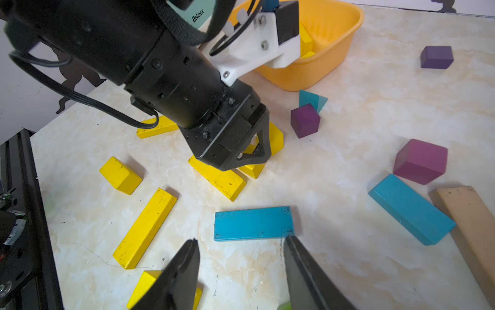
- If you spun the picture half a turn, which of the pink cube at [420, 165] or the small block at [269, 222] would sit higher in the frame?
- The small block.
- If a zoomed-in crop is centered on the small block at [269, 222] and I want it on the yellow cube at [122, 178] instead, which way do I slide the crop, right or left?
- Left.
- After rotating the image 360 degrees, is the pink cube at [420, 165] on the right or left of the small block at [269, 222]?
- Right.
- Sorting objects by depth in ascending order, with depth measured from the camera, which comes last, the pink cube at [420, 165] or the yellow cube at [122, 178]?
- The yellow cube.
- If the robot clears objects from left to right in the image, which does it pick first, the pink cube at [420, 165] or the yellow cube at [122, 178]?
- The yellow cube.
